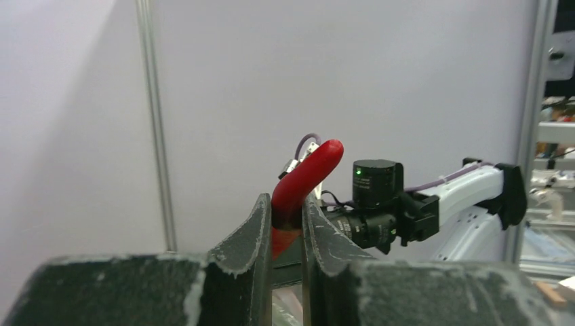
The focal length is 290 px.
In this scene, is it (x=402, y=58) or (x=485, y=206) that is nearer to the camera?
(x=485, y=206)

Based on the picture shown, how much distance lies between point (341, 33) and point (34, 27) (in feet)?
2.245

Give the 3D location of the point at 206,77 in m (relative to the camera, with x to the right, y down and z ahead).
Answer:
(-0.254, -0.257, 0.868)

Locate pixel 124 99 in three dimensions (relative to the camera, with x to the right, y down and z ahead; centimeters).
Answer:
(-48.1, -18.4, 83.4)

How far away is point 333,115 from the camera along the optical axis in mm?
793

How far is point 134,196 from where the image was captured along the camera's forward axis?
2.876 ft

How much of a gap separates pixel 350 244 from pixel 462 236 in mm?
542

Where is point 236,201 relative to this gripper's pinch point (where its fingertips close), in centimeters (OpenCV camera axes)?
(-17.1, 9.9, 76.8)

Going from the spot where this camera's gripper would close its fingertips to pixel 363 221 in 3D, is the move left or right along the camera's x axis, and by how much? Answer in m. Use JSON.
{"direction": "right", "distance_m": 0.098}

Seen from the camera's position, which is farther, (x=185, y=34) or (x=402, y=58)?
(x=185, y=34)

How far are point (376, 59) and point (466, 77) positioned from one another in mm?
215

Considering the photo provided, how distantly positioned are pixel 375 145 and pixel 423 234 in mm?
402

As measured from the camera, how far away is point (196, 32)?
0.849 metres

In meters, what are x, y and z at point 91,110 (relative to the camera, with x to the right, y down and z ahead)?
(-0.511, -0.136, 0.738)

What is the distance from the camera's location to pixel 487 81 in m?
0.684

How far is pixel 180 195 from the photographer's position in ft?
3.186

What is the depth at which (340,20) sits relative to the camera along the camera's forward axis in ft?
2.438

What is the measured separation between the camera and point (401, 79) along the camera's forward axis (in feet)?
2.402

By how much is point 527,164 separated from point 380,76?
0.400 metres

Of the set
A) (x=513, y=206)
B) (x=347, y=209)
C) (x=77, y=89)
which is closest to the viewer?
(x=347, y=209)

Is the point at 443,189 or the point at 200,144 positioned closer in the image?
the point at 443,189

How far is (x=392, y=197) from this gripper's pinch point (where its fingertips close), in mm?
286

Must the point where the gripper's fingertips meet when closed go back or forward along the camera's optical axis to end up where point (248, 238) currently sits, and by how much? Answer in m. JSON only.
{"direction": "back", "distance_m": 0.060}

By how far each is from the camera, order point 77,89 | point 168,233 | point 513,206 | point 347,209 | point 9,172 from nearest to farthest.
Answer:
point 347,209 < point 513,206 < point 9,172 < point 77,89 < point 168,233

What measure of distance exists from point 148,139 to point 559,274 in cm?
124.4

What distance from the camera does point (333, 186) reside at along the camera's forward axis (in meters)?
0.829

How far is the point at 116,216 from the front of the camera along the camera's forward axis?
817 millimetres
